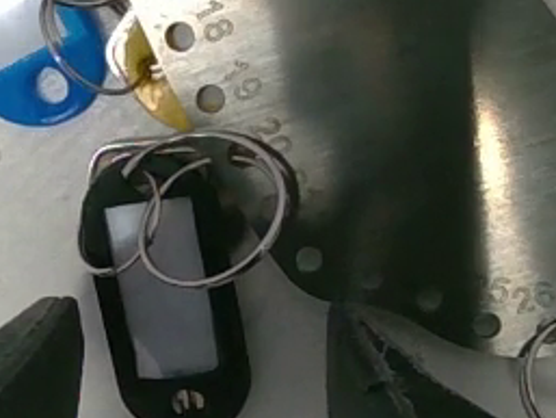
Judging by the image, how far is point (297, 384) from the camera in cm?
15.6

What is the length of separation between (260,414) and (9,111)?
0.065 metres

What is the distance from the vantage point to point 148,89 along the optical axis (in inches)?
5.69

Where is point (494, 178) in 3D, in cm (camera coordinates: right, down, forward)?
(3.2, -0.5, 14.3)

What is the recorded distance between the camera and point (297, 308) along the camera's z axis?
0.500ft

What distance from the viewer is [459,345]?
0.150 metres

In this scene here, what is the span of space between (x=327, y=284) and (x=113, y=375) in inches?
1.61

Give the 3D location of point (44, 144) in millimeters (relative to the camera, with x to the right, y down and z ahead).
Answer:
(-38, -10, 149)

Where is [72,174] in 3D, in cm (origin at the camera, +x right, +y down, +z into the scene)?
(-3.3, -0.6, 15.0)

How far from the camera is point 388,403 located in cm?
9.9

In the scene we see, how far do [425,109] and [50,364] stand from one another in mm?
65

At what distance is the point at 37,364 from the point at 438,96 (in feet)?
0.226

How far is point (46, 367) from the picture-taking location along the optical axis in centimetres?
12.1

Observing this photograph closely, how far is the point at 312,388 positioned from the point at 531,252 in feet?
0.137

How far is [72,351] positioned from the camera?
13.7 cm

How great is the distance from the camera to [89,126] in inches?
5.81

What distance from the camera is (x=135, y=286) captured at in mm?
152

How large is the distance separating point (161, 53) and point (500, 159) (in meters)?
0.054
